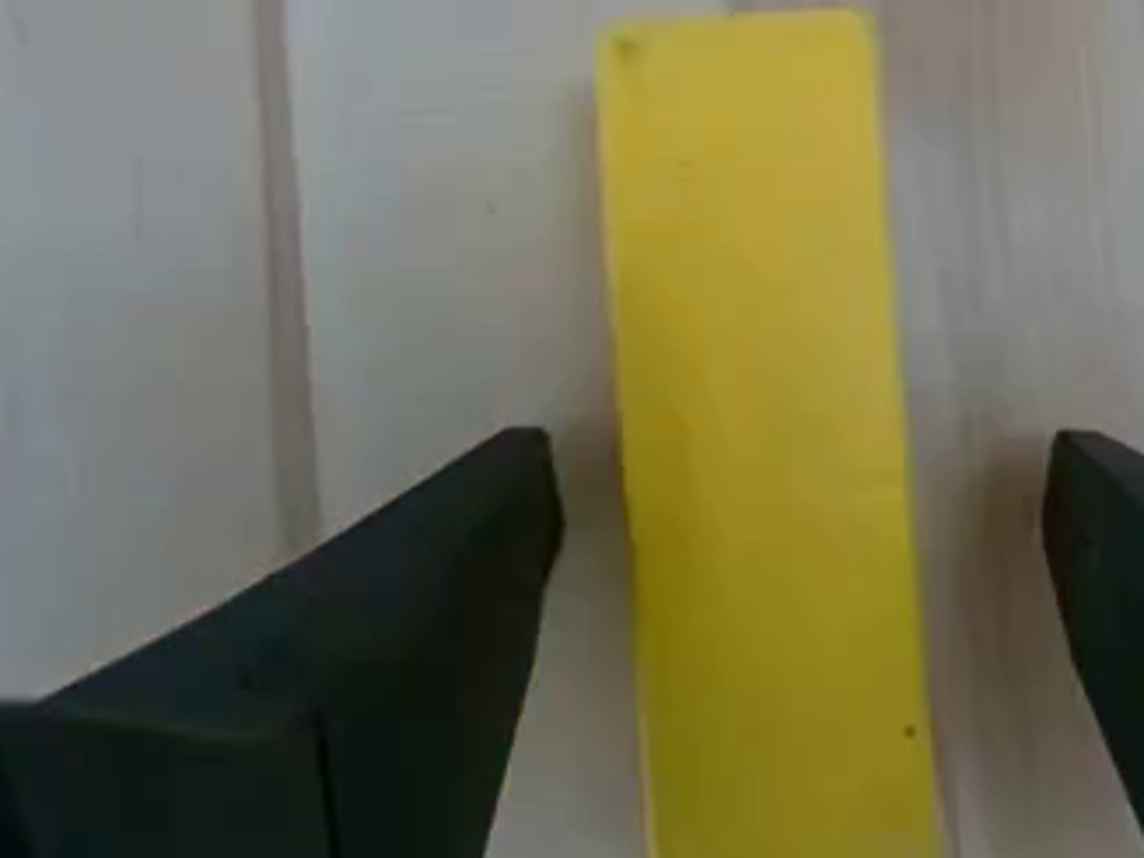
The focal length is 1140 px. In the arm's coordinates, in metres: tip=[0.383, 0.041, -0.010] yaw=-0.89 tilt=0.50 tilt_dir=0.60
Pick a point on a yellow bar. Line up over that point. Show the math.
Yellow bar: at (750, 358)
Where the gripper would land: (800, 482)
Error right in the image ≈ -0.007 m
Error up in the image ≈ 0.011 m
Image right, in the arm's axes = (cos(yaw), sin(yaw)) = (cos(-0.89), sin(-0.89)) = (0.629, -0.777)
Image up, in the arm's axes = (-sin(yaw), cos(yaw)) = (0.777, 0.629)
Move = error right * image right + error up * image up = -0.007 * (0.629, -0.777) + 0.011 * (0.777, 0.629) = (0.004, 0.012) m
Target = tip + move = (0.383, 0.041) + (0.004, 0.012) = (0.387, 0.053) m
Distance to move = sqrt(0.004^2 + 0.012^2) = 0.013 m
Already lined up (within 0.02 m)? 0.013 < 0.02, so yes
